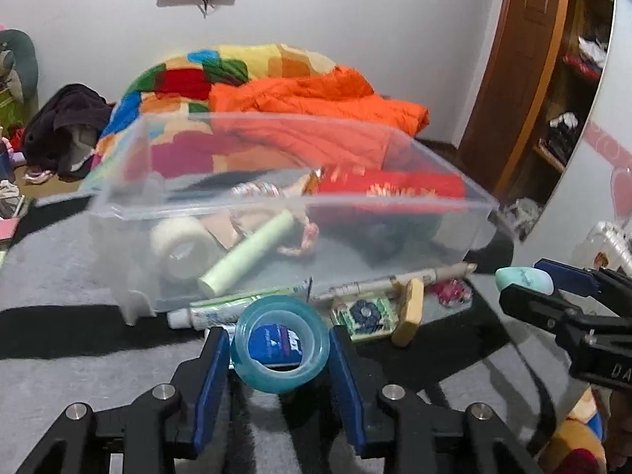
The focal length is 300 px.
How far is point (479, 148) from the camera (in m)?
1.893
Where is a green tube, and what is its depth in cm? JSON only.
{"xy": [250, 256], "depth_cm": 15.4}
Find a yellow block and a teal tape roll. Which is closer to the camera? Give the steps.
Yellow block: at (410, 310), depth: about 16.1 cm
Teal tape roll: at (280, 380), depth: about 10.7 cm
Compare the depths: 10.7 < 16.1
Closer to the camera: teal tape roll
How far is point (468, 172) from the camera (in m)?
2.017
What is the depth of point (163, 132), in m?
0.236
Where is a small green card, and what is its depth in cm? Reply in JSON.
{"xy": [363, 317], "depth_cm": 16.8}
